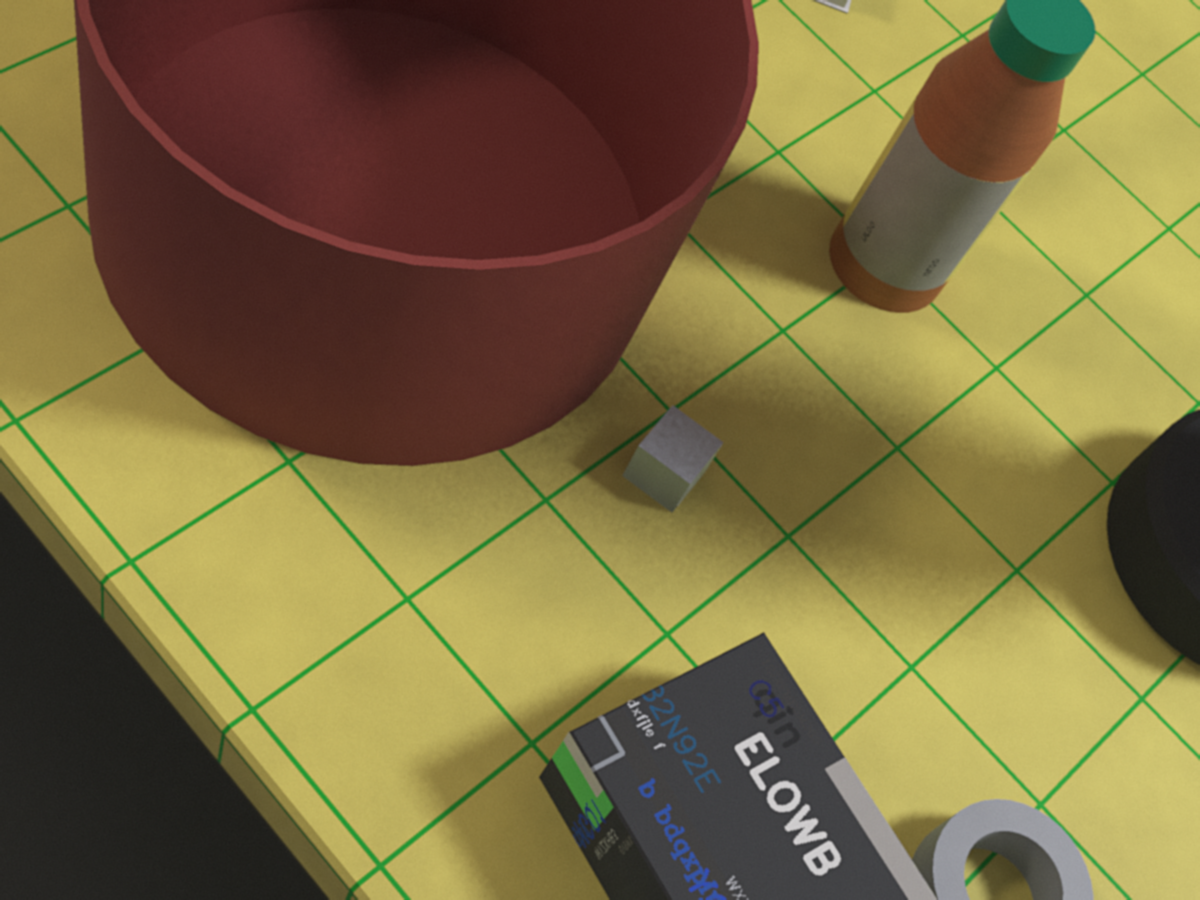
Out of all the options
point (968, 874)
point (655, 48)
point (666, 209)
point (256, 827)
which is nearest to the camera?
point (666, 209)

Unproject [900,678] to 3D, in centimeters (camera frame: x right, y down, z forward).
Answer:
(9.8, 7.4, 54.7)

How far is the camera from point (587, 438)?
562 mm

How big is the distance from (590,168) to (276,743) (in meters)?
0.245

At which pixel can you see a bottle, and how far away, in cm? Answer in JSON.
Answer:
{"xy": [959, 154], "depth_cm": 54.9}

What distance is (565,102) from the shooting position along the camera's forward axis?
62.7 cm

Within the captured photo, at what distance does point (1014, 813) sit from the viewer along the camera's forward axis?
0.512 meters

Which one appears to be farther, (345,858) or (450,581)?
(450,581)

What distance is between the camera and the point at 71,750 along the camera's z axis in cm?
127.7

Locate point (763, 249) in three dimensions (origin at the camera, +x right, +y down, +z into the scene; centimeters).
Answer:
(6.0, -7.4, 62.1)

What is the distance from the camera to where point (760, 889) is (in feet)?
1.498

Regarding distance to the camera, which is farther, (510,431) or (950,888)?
(510,431)

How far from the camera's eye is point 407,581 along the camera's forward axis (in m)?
0.521

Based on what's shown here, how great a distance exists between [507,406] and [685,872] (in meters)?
0.154

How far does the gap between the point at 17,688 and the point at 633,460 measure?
2.921 feet

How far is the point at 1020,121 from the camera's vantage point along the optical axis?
1.760 ft

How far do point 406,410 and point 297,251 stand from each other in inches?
3.15

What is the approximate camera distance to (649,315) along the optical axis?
0.593 m
